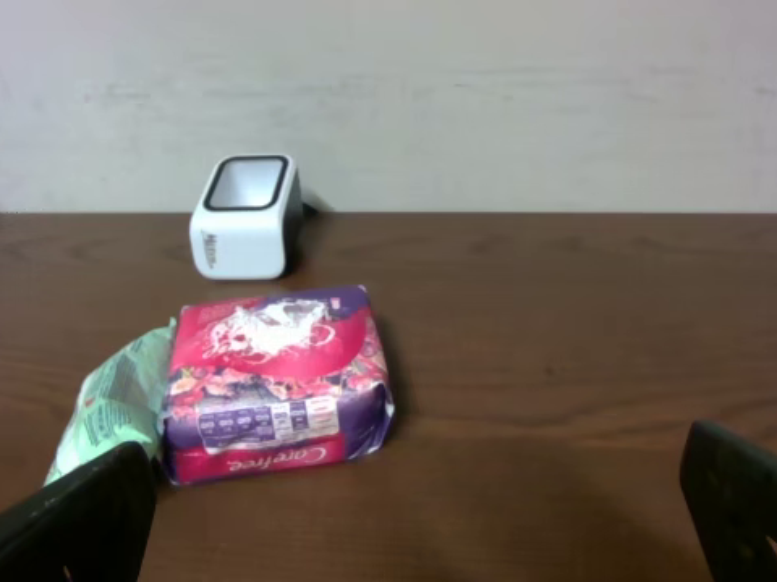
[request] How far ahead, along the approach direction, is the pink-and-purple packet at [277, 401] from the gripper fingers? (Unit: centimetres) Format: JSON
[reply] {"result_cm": 15.8}
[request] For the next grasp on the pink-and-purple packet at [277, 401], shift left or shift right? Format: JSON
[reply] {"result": "left"}
